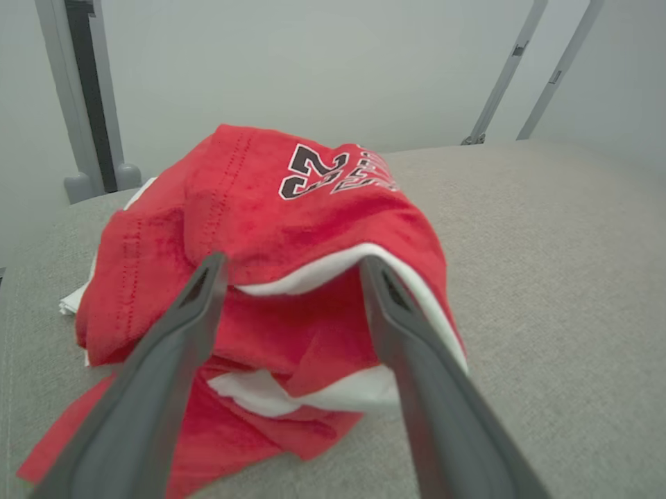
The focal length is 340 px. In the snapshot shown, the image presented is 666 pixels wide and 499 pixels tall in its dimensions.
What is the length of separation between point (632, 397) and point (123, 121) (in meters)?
0.68

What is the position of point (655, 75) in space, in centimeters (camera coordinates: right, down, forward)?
(70.8, -38.3, 76.8)

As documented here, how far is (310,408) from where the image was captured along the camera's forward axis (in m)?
0.15

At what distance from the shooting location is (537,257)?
0.35 meters

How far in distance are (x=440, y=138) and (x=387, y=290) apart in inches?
42.95

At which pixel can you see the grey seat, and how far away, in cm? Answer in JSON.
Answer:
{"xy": [550, 276], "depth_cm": 32.7}

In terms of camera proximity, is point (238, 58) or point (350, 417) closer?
point (350, 417)

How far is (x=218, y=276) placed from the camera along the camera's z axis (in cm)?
9.3

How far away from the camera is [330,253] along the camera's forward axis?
116 millimetres

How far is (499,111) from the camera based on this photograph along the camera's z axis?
1130mm

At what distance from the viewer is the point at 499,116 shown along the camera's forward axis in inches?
44.58

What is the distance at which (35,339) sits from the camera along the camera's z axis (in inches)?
7.79

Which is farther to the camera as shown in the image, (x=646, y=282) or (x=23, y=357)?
(x=646, y=282)

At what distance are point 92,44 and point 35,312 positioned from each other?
41.1 centimetres

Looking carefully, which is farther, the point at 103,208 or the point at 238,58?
the point at 238,58

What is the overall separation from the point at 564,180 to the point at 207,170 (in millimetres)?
569

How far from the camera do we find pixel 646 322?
31.1 cm

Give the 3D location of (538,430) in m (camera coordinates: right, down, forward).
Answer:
(0.121, 0.107, 0.209)
